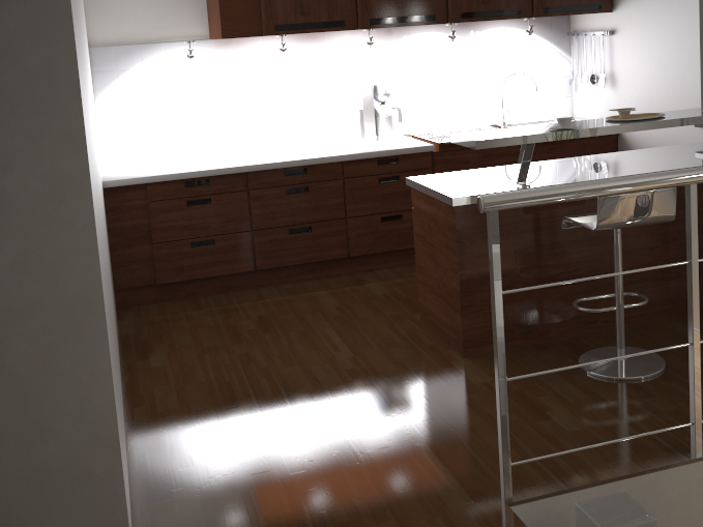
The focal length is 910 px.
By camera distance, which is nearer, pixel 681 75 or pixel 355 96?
pixel 681 75

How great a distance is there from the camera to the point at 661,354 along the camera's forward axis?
428 cm

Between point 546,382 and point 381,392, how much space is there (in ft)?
2.39

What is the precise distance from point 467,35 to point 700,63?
180 centimetres

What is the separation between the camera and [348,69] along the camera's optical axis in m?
6.31

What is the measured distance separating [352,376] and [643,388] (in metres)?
1.31

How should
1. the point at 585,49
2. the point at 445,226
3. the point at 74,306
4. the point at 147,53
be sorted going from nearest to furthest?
the point at 74,306 < the point at 445,226 < the point at 147,53 < the point at 585,49

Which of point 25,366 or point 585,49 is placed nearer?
point 25,366

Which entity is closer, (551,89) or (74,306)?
(74,306)

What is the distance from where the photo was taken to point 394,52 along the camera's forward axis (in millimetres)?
6367

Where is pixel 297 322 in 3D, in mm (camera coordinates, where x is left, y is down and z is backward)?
(297, 320, -5154)

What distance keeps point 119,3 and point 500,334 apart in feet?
13.0

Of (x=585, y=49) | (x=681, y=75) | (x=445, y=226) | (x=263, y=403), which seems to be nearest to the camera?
(x=263, y=403)

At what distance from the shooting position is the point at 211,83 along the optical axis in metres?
6.08

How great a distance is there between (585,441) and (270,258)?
2782 millimetres

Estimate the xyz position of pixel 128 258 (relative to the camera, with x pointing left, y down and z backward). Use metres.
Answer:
(1.35, -0.04, -5.61)

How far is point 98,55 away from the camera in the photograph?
5.85 meters

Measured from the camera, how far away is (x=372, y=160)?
5.85 m

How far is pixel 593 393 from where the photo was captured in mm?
3928

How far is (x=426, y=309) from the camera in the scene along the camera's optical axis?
16.0ft

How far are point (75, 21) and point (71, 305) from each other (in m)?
0.84

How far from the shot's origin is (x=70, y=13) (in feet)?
7.95

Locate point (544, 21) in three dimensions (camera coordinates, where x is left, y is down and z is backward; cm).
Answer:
(-145, -182, -662)
